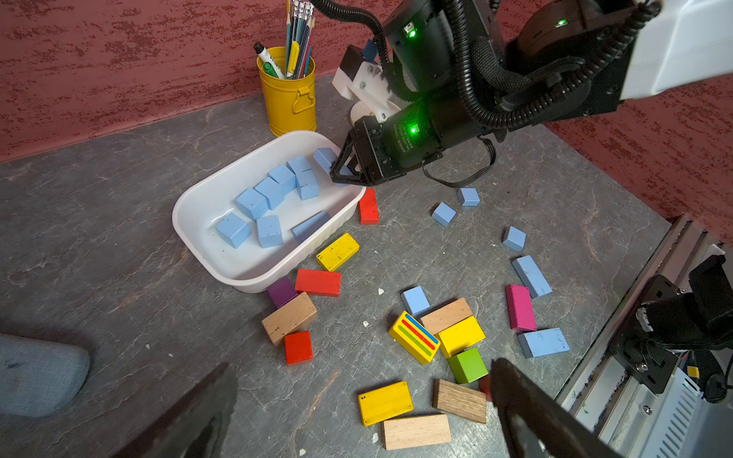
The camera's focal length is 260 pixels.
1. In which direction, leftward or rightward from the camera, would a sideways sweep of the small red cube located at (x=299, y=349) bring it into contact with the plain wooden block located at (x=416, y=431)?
Rightward.
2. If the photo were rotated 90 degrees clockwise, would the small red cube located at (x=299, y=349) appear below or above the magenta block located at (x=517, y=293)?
Above.
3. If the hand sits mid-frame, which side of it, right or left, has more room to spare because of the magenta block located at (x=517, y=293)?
Left.
